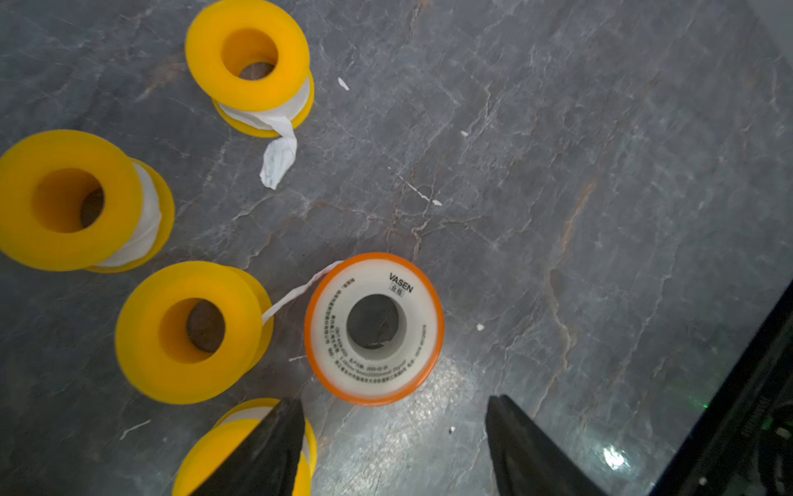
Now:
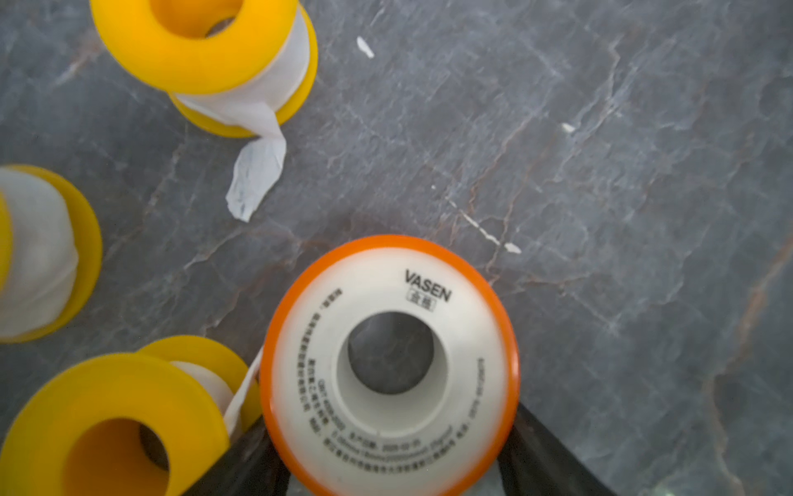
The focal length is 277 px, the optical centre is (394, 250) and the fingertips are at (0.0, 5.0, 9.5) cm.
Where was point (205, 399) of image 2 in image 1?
[251, 294]
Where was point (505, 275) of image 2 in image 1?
[433, 218]
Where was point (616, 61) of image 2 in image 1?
[489, 96]
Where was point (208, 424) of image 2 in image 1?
[252, 310]
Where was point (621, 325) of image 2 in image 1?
[499, 244]
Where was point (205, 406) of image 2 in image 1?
[251, 298]
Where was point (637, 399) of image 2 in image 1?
[510, 285]
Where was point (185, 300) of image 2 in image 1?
[234, 240]
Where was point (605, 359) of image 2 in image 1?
[492, 264]
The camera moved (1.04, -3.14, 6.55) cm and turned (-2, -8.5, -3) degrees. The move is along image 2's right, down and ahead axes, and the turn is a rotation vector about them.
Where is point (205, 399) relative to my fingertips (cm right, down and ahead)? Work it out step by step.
Match in image 1: (251, 294)
Lens distortion: small
Without the rotation = (251, 294) rotated by (2, 8.5, 3) degrees = (298, 276)
Disparity in y = 276 − 399 = -123 px
Pixels from centre = 276 − 250 = 26 px
Depth = (focal length × move down − pixels from centre × move ahead) ÷ disparity = (277 × (-3.14) − 26 × 6.55) ÷ (-123) = (-869.78 − 170.3) ÷ (-123) = -1040.08 ÷ (-123) = 8.5 cm
Right of the camera ≈ -5.8 cm
Down from the camera ≈ 4.2 cm
From the fingertips = (right, down, depth) − fingertips = (-5.8, 4.2, 8.5) − (0.0, 5.0, 9.5) = (-5.8, -0.8, -1.0) cm
Between the fingers? no
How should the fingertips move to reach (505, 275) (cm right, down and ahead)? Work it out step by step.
Match in image 1: (433, 218)
Lens distortion: small, but non-square pixels can throw off triangulation
Depth by eye ≈ 10.3 cm
Right of the camera = (x − centre x) × depth ÷ focal length = (505 − 394) × 10.3 ÷ 277 = 4.1 cm
Down from the camera = (y − centre y) × depth ÷ focal length = (275 − 250) × 10.3 ÷ 277 = 0.9 cm
From the fingertips = (right, down, depth) − fingertips = (4.1, 0.9, 10.3) − (0.0, 5.0, 9.5) = (4.1, -4.1, 0.8) cm
Between the fingers? no
